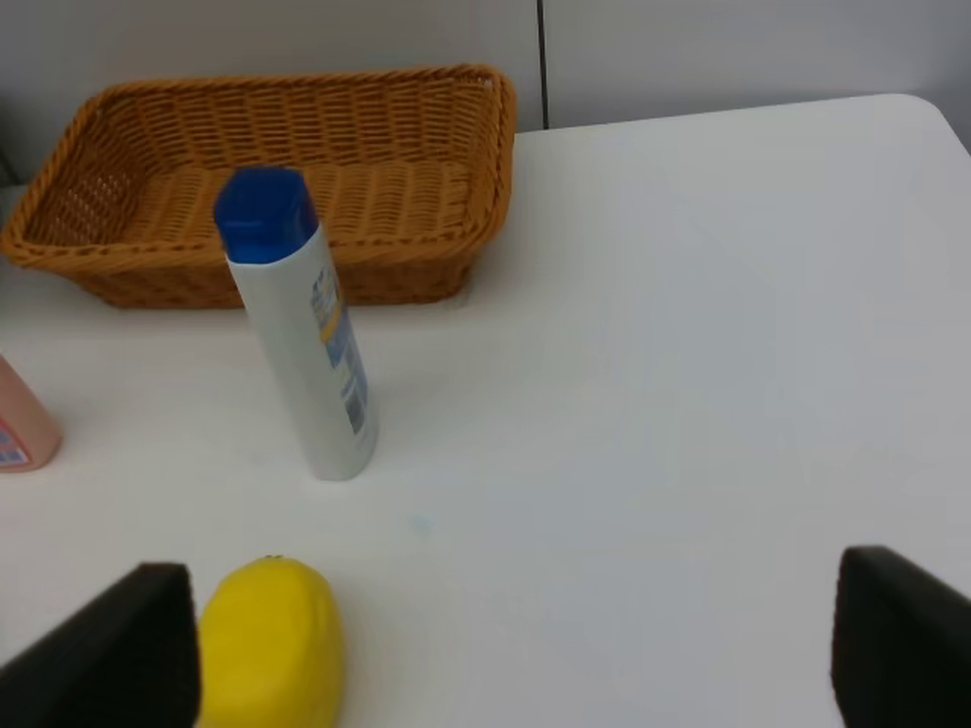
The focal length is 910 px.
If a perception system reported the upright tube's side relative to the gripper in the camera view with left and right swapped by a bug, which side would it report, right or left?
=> Right
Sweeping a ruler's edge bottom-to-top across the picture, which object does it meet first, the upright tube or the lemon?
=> The lemon
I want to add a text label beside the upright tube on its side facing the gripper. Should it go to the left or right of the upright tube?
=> Right
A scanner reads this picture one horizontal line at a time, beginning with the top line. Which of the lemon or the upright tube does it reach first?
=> The upright tube
